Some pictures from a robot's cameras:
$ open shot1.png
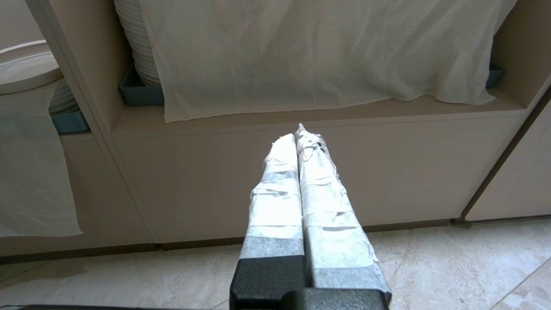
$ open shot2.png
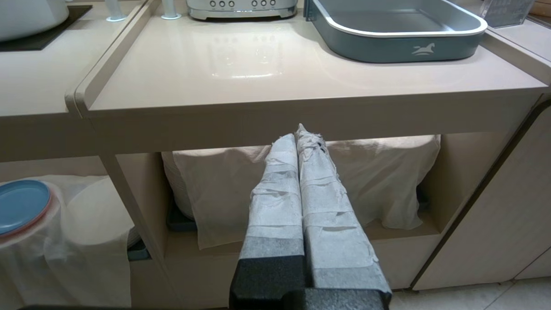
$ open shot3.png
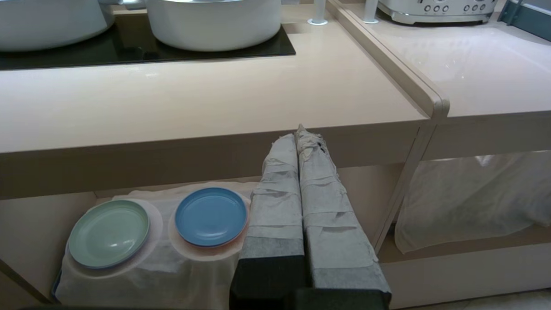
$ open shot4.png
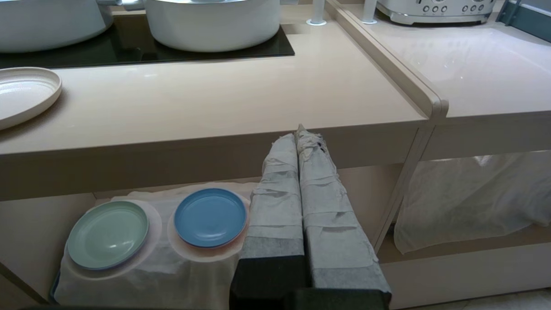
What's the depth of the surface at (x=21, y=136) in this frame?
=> 421 millimetres
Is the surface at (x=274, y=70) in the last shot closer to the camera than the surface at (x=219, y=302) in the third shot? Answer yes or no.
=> Yes
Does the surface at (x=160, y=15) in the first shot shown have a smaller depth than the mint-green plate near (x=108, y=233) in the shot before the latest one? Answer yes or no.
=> Yes
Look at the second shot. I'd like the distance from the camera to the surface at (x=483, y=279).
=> 1131 millimetres
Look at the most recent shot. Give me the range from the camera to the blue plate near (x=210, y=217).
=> 818 millimetres
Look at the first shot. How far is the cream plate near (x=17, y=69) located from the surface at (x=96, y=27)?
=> 198 millimetres
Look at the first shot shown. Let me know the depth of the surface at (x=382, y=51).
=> 568 millimetres
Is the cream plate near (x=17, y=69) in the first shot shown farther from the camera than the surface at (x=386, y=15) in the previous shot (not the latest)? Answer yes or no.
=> No
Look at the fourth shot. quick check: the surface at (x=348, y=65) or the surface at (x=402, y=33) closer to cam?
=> The surface at (x=348, y=65)
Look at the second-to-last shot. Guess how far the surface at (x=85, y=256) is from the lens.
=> 718 millimetres
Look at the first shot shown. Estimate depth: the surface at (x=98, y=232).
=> 706 millimetres
